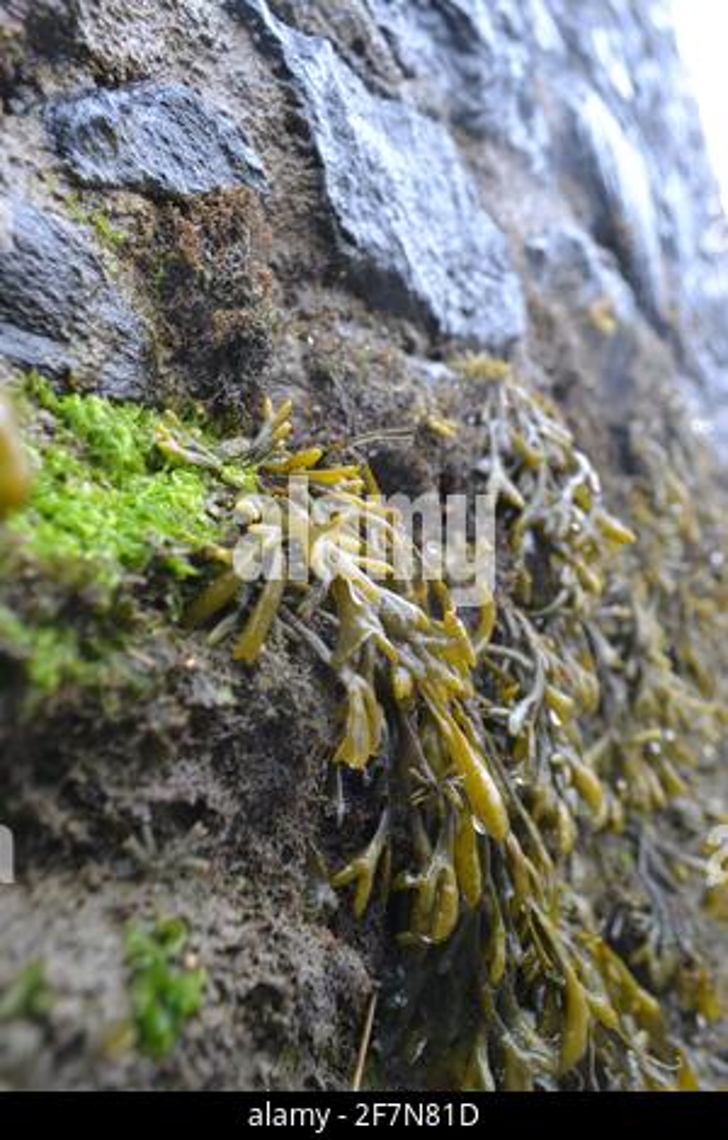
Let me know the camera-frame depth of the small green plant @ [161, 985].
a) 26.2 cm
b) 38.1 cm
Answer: b
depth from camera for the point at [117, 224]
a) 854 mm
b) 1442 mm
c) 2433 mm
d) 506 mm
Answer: d
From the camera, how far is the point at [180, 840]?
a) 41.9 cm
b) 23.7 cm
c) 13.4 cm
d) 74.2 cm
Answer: a
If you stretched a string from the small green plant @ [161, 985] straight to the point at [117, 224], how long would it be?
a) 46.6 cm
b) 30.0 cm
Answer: b
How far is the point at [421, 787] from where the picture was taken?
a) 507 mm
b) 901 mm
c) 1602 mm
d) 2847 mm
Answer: a
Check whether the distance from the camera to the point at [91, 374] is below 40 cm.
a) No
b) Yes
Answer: a
